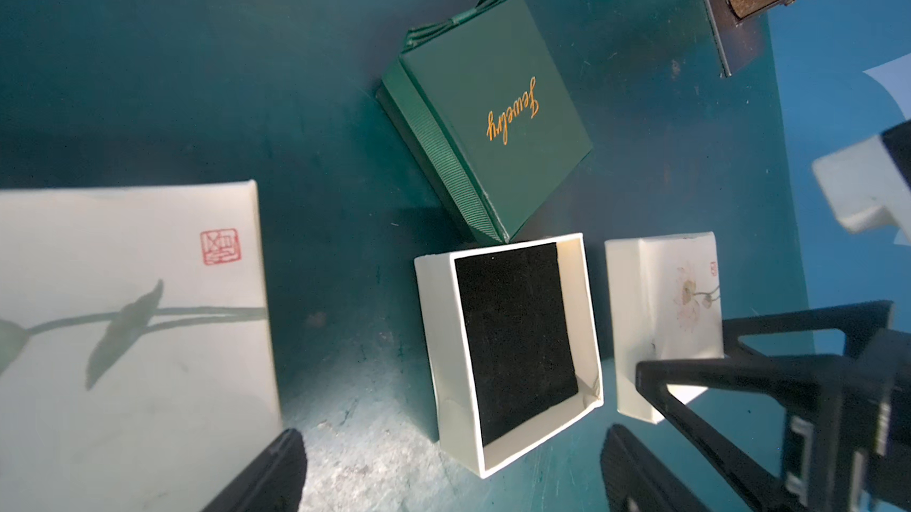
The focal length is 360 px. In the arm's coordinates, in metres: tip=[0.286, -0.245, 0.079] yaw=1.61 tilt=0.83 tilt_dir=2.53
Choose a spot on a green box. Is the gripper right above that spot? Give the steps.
Green box: at (497, 117)
Where the gripper would land: (367, 374)
Gap right in the picture ≈ 0.041 m
Gap up in the picture ≈ 0.102 m
Picture right, in the arm's axes = (cos(yaw), sin(yaw)) = (cos(1.61), sin(1.61)) = (-0.039, 0.999)
Picture up, in the arm's axes = (-sin(yaw), cos(yaw)) = (-0.999, -0.039)
Move = gap right · picture right + gap up · picture up = 0.041 · (-0.039, 0.999) + 0.102 · (-0.999, -0.039) = (-0.103, 0.037) m
New position = tip + move = (0.286, -0.245) + (-0.103, 0.037) = (0.183, -0.208) m
Length of the move = √((-0.103)² + 0.037²) = 0.109 m
Lined up (within 0.02 m)? 0.109 ≥ 0.02, so no
